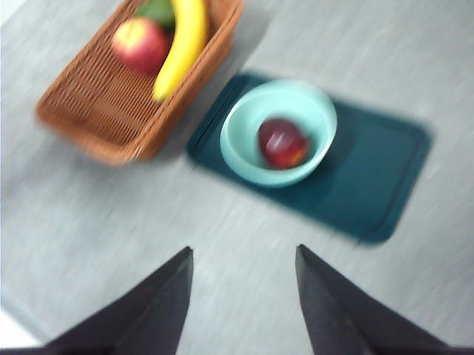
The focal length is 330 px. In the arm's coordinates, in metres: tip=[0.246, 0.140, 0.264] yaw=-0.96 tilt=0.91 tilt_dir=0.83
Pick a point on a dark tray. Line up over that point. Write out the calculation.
Dark tray: at (358, 190)
Spot straight below the gripper: (308, 322)
Error right in the image: about 0.067 m
Error up in the image: about 0.132 m
Image right, in the arm's axes = (cos(yaw), sin(yaw)) = (cos(-0.96), sin(-0.96)) = (0.574, -0.819)
Image up, in the arm's axes = (-sin(yaw), cos(yaw)) = (0.819, 0.574)
Move = error right * image right + error up * image up = 0.067 * (0.574, -0.819) + 0.132 * (0.819, 0.574) = (0.147, 0.021) m
New position = tip + move = (0.246, 0.140) + (0.147, 0.021) = (0.393, 0.161) m
Length of the move = sqrt(0.147^2 + 0.021^2) = 0.148 m
Lined up before the move (within 0.02 m)? 0.148 >= 0.02, so no
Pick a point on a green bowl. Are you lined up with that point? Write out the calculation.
Green bowl: at (293, 100)
Spot straight below the gripper: (308, 322)
Error right in the image: about 0.009 m (measured parallel to the ground, though from here the point appears left of the landing spot)
Error up in the image: about 0.231 m
Image right, in the arm's axes = (cos(yaw), sin(yaw)) = (cos(-0.96), sin(-0.96)) = (0.574, -0.819)
Image up, in the arm's axes = (-sin(yaw), cos(yaw)) = (0.819, 0.574)
Move = error right * image right + error up * image up = 0.009 * (0.574, -0.819) + 0.231 * (0.819, 0.574) = (0.194, 0.125) m
New position = tip + move = (0.246, 0.140) + (0.194, 0.125) = (0.440, 0.265) m
Length of the move = sqrt(0.194^2 + 0.125^2) = 0.231 m
Lined up (within 0.02 m)? 0.231 >= 0.02, so no
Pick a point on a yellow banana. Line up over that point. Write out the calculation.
Yellow banana: at (188, 44)
Spot straight below the gripper: (308, 322)
Error right in the image: about -0.121 m
Error up in the image: about 0.338 m
Image right, in the arm's axes = (cos(yaw), sin(yaw)) = (cos(-0.96), sin(-0.96)) = (0.574, -0.819)
Image up, in the arm's axes = (-sin(yaw), cos(yaw)) = (0.819, 0.574)
Move = error right * image right + error up * image up = -0.121 * (0.574, -0.819) + 0.338 * (0.819, 0.574) = (0.207, 0.293) m
New position = tip + move = (0.246, 0.140) + (0.207, 0.293) = (0.453, 0.433) m
Length of the move = sqrt(0.207^2 + 0.293^2) = 0.359 m
Lined up before the move (within 0.02 m)? 0.359 >= 0.02, so no
